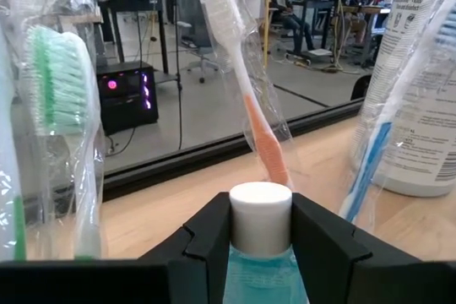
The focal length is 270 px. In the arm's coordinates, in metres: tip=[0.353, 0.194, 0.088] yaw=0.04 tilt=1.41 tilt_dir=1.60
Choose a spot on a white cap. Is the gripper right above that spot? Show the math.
White cap: at (260, 198)
Where the gripper would land: (258, 202)
Error right in the image: about -0.001 m
Error up in the image: about -0.012 m
Image right, in the arm's axes = (cos(yaw), sin(yaw)) = (cos(0.04), sin(0.04)) = (0.999, 0.040)
Image up, in the arm's axes = (-sin(yaw), cos(yaw)) = (-0.040, 0.999)
Move = error right * image right + error up * image up = -0.001 * (0.999, 0.040) + (-0.012) * (-0.040, 0.999) = (-0.001, -0.012) m
New position = tip + move = (0.353, 0.194) + (-0.001, -0.012) = (0.352, 0.182) m
Length of the move = sqrt((-0.001)^2 + (-0.012)^2) = 0.012 m
Lined up (within 0.02 m)? 0.012 < 0.02, so yes
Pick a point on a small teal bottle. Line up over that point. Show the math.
Small teal bottle: at (263, 281)
Where the gripper would land: (258, 202)
Error right in the image: about 0.002 m
Error up in the image: about -0.019 m
Image right, in the arm's axes = (cos(yaw), sin(yaw)) = (cos(0.04), sin(0.04)) = (0.999, 0.040)
Image up, in the arm's axes = (-sin(yaw), cos(yaw)) = (-0.040, 0.999)
Move = error right * image right + error up * image up = 0.002 * (0.999, 0.040) + (-0.019) * (-0.040, 0.999) = (0.003, -0.019) m
New position = tip + move = (0.353, 0.194) + (0.003, -0.019) = (0.356, 0.175) m
Length of the move = sqrt(0.003^2 + (-0.019)^2) = 0.019 m
Lined up to begin with (within 0.02 m)? 0.019 < 0.02, so yes
